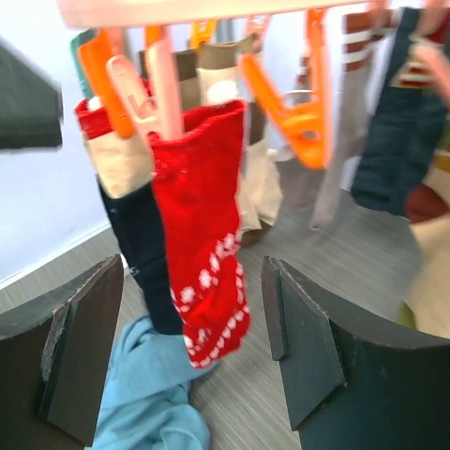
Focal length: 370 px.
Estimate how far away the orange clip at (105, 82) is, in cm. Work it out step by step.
Real size ≈ 5.7 cm
Endpoints: (92, 39), (122, 138)
Size in the image = √((122 - 92)² + (138 - 39)²) = 103 px
Distance = focal length × real size / size in the image = 370 × 5.7 / 103 = 20.5 cm
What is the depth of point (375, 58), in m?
0.405
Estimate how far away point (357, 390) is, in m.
0.066
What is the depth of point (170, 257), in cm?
21.6
